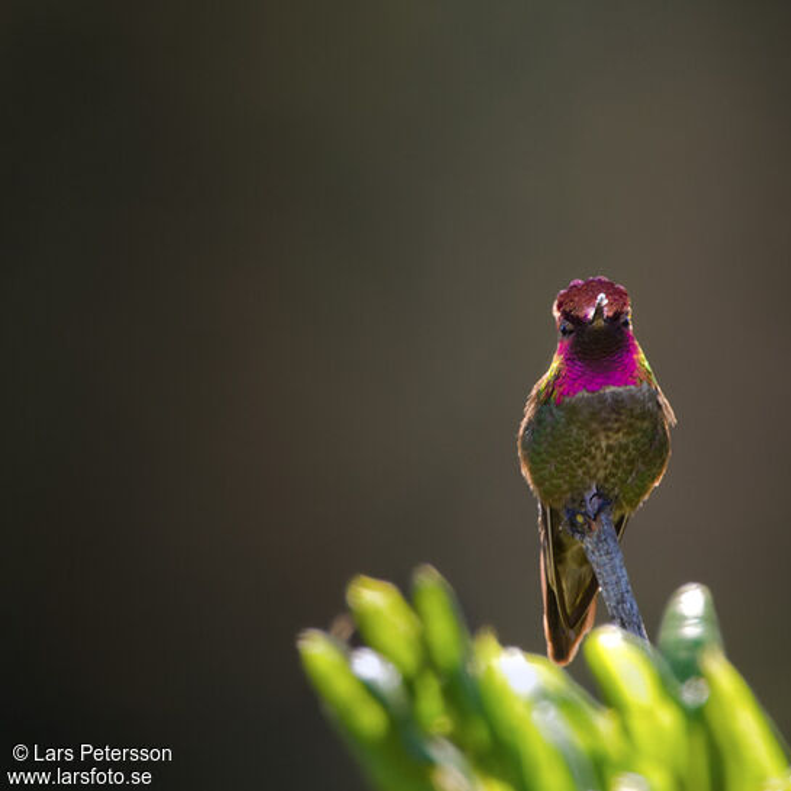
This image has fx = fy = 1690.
Check whether the distance from the camera to the hummingbird at (589, 457) is below 15 centimeters.
Options: No | Yes
No
What's the range from the camera to the spot at (617, 370)?
Options: 11.0 centimeters | 35.5 centimeters | 19.7 centimeters
35.5 centimeters
Give me the depth of the spot at (558, 524).
Options: 136.7 centimeters | 37.2 centimeters | 71.4 centimeters
37.2 centimeters
How far does the camera sit from the spot at (315, 655)?
Options: 21.5 centimeters | 40.2 centimeters | 74.9 centimeters | 11.5 centimeters
21.5 centimeters
The hummingbird at (589, 457) from the spot at (617, 370), distance?
Options: 19.9 centimeters | 9.4 centimeters | 4.4 centimeters | 2.1 centimeters
2.1 centimeters
So how far away from us is the spot at (688, 613) in this picture?
Options: 23.8 centimeters | 49.2 centimeters
23.8 centimeters
